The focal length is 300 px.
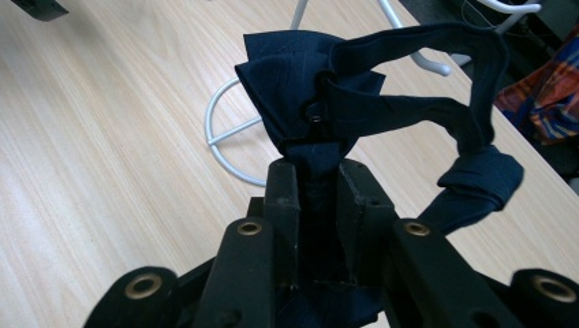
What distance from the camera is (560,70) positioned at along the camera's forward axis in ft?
2.23

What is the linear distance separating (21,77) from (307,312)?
341mm

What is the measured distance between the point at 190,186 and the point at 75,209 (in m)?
0.09

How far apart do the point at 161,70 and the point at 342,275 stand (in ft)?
0.98

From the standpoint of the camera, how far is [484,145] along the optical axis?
0.11m

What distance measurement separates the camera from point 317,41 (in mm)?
104

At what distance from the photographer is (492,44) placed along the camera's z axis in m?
0.10

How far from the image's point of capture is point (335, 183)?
107 mm

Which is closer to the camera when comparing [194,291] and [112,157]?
[194,291]

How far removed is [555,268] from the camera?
0.35m

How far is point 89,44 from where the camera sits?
12.02 inches

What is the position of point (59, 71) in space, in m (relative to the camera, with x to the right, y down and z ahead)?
(-0.224, -0.090, 0.288)

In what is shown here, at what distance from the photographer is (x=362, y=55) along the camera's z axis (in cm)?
10.2

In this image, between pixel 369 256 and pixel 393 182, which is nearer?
pixel 369 256

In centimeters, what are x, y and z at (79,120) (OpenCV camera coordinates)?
(-19.5, -4.0, 27.5)

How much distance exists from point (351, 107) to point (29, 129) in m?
0.30

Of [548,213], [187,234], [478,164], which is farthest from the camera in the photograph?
[548,213]
